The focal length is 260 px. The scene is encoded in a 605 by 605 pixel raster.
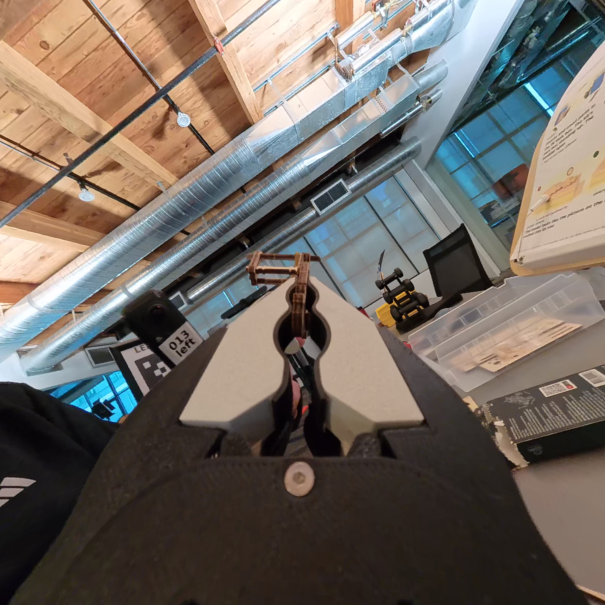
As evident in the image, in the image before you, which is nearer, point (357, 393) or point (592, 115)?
point (357, 393)

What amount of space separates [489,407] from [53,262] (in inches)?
183.59

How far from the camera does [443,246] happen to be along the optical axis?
1706 mm

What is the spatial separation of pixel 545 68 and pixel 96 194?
24.061 ft

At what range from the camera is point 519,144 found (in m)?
4.610

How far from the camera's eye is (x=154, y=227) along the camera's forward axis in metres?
2.898

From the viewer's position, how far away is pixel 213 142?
307.1cm

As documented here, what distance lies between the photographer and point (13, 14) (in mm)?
1189

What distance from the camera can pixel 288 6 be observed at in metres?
2.261

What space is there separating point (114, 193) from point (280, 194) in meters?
1.976

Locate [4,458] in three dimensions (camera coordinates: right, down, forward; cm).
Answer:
(-32.3, 16.9, 27.7)

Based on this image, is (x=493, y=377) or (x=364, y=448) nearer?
(x=364, y=448)

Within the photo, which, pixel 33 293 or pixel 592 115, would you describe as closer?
pixel 592 115

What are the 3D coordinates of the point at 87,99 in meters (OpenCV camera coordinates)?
(-1.749, -1.647, 2.074)

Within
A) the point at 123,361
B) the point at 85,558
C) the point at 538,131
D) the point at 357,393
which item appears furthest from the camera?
the point at 538,131

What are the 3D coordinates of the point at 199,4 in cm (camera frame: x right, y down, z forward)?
(-69.3, -199.4, 170.9)

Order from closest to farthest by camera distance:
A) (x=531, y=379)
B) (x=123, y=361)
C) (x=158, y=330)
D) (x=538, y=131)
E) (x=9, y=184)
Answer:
1. (x=158, y=330)
2. (x=531, y=379)
3. (x=123, y=361)
4. (x=9, y=184)
5. (x=538, y=131)

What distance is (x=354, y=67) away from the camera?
2.435 metres

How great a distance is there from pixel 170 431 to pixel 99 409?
5.969 meters

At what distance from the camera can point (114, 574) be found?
38mm

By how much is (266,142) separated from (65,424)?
295.8 cm

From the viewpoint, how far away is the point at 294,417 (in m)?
0.234

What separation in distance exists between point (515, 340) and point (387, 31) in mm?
4169
